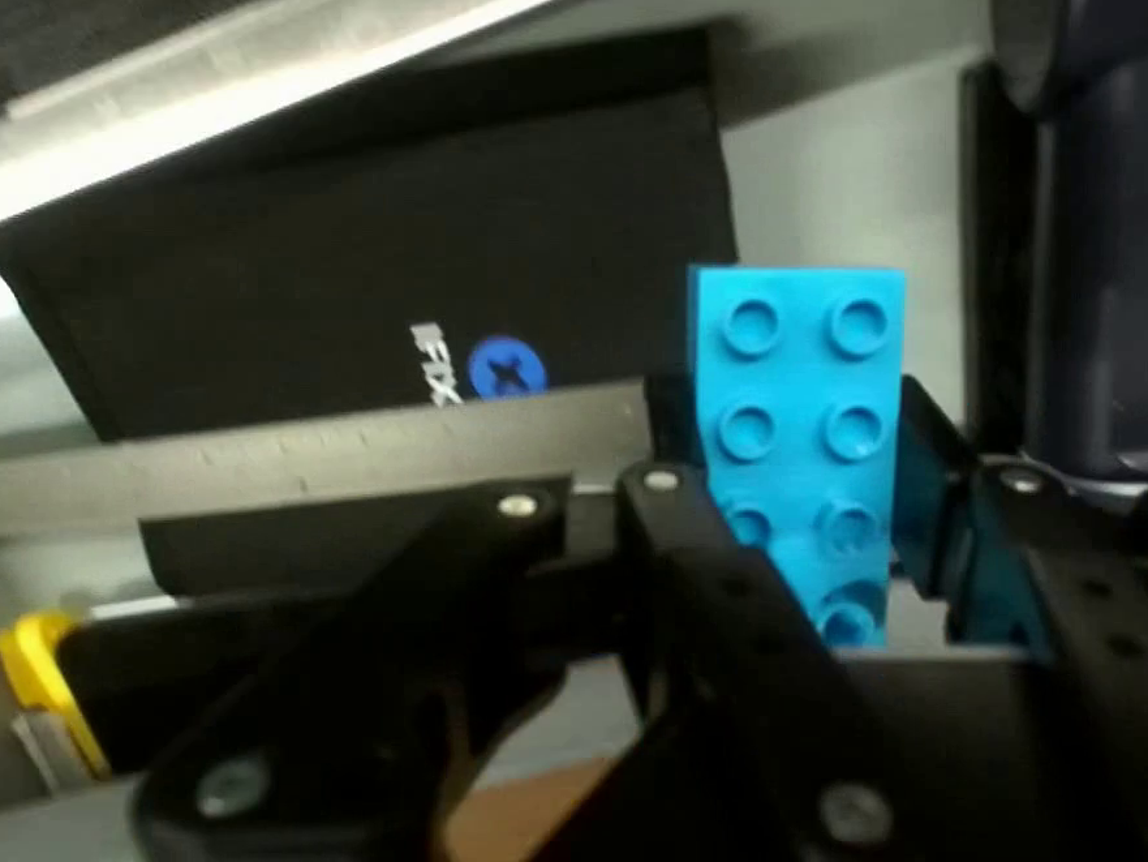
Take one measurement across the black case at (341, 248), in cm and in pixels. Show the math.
Actual size ≈ 20.4 cm
Edges: (18, 295), (728, 194)
Size in pixels = √((728 − 18)² + (295 − 194)²) = 717 px
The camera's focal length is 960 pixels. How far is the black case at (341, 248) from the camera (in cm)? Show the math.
Depth = focal length × actual size ÷ size in pixels = 960 × 20.4 ÷ 717 = 27.3 cm
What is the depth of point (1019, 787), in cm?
8.0
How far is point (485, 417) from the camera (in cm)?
26.3
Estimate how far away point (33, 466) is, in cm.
28.6
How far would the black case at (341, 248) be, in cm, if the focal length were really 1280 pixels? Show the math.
Depth = focal length × actual size ÷ size in pixels = 1280 × 20.4 ÷ 717 = 36.4 cm
